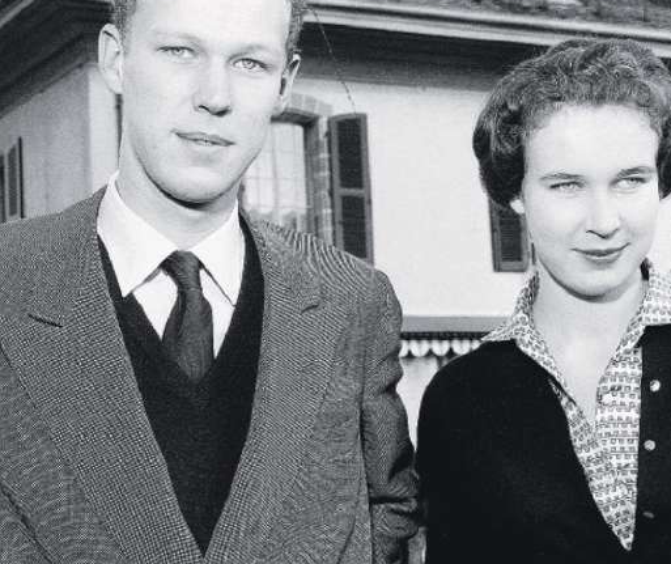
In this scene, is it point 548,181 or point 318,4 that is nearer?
point 548,181

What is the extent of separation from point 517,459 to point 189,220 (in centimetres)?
73

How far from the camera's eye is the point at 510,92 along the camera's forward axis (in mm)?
2423

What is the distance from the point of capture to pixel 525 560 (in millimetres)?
2285

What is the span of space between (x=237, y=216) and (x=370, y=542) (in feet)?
2.15

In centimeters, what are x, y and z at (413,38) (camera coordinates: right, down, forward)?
(78, -240, 1265)

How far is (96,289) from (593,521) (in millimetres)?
949

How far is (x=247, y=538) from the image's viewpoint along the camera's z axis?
6.67 feet

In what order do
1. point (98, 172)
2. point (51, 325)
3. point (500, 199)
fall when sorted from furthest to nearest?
1. point (98, 172)
2. point (500, 199)
3. point (51, 325)

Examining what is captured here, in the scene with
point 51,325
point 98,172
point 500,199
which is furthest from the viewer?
point 98,172

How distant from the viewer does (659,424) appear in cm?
222

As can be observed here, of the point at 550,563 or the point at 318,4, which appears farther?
the point at 318,4

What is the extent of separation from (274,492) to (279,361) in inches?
9.2

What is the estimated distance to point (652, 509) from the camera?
2.17m

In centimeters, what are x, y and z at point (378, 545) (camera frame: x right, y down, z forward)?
(8, 50, 240)

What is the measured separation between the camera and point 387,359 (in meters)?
2.41

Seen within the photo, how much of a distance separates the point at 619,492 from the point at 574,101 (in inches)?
27.9

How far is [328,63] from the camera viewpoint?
12.7 metres

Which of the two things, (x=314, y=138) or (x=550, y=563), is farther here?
(x=314, y=138)

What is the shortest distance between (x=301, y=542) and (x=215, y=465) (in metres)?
0.20

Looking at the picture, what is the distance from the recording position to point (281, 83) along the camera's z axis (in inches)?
90.8

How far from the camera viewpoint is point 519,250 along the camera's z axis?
12974 mm

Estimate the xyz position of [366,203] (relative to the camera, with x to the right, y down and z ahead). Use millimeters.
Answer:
(306, -763, 12427)
